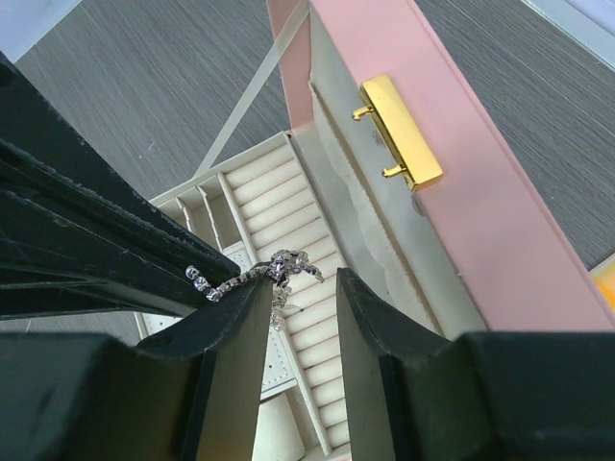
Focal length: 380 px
<question>Estimate how far from the lens pixel (76,294) is. [cm] Round it. Tell me briefly.</question>
<answer>Roughly 11 cm.</answer>
<question>what is distance of pixel (475,83) to the camera
[cm] Round it. Tell me briefly.</question>
<answer>34 cm or so.</answer>
<question>So how far is pixel (76,294) from pixel (537,384)? [cm] Round it. Tell me briefly.</question>
<answer>About 12 cm, straight-line.</answer>
<question>Calculate the distance from pixel (321,79) to pixel (337,253). [cm] Round it. Tell me briefly.</question>
<answer>About 12 cm apart.</answer>
<question>Estimate how far from the lens pixel (218,317) is. [cm] Round it. Tell me briefly.</question>
<answer>Somewhere near 9 cm.</answer>
<question>Work out how far pixel (537,384) is from the camera's viewpoint. [cm] Round it. Tell me briefly.</question>
<answer>3 cm, roughly.</answer>
